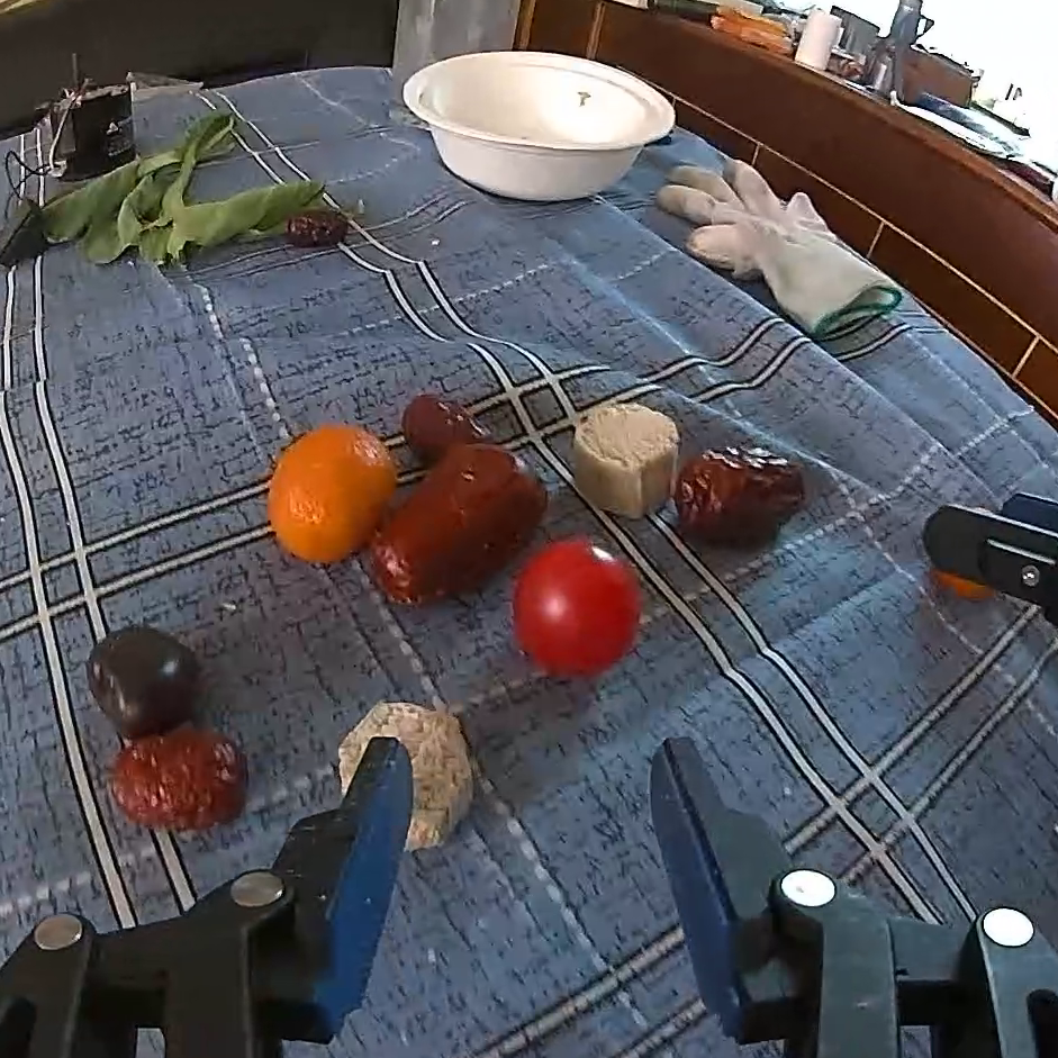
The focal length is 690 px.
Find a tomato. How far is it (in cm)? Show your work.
Position in the image: (576, 606)
Endpoints: (576, 539), (576, 675)
Apparent size = 675 - 539 = 136 px
True size ≈ 3.0 cm
Distance from the camera = focal length × true size / apparent size = 690 × 3.0 / 136 = 15.2 cm
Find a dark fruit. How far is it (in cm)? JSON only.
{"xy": [138, 672], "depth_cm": 12.7}
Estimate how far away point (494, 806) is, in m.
0.14
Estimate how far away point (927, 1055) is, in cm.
11.2
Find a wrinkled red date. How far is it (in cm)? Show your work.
Position in the image: (732, 495)
Endpoints: (739, 448), (739, 545)
Apparent size = 545 - 448 = 97 px
True size ≈ 2.9 cm
Distance from the camera = focal length × true size / apparent size = 690 × 2.9 / 97 = 20.6 cm
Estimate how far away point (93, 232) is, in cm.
26.2
